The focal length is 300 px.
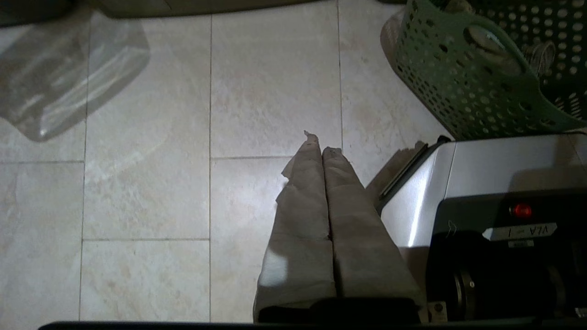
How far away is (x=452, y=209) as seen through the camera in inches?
18.91

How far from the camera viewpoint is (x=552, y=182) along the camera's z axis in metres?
0.473

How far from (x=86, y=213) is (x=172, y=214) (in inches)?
8.93

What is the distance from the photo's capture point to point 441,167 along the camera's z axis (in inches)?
18.91

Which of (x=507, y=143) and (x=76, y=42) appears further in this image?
(x=76, y=42)

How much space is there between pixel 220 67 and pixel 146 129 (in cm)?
24.6

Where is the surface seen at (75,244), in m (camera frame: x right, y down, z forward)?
(-0.557, 0.190, 0.757)

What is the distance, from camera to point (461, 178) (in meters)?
0.478

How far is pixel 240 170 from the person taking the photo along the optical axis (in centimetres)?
74.9

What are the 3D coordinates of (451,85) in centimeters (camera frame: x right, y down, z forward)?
(29.4, -15.8, 56.0)

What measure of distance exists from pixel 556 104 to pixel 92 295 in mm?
1152

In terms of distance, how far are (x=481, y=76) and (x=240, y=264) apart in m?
0.627

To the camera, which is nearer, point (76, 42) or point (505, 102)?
point (505, 102)

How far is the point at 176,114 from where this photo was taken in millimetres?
764

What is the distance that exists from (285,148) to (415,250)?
393 millimetres

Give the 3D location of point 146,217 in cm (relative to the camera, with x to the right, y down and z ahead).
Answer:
(-37.1, 12.1, 75.0)

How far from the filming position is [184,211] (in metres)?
0.747

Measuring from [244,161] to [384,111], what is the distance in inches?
14.55

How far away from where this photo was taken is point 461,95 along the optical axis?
0.559 metres

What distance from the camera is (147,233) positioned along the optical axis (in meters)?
0.748

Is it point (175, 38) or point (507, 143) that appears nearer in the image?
point (507, 143)
